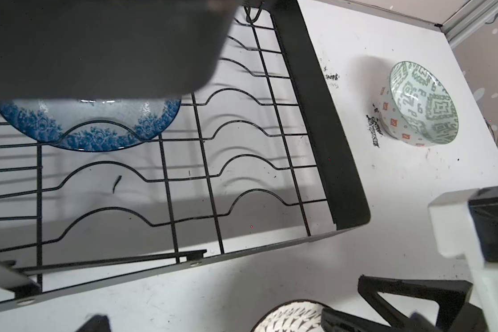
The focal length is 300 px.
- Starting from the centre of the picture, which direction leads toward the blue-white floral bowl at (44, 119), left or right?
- left
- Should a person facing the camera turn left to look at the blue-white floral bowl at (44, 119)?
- no
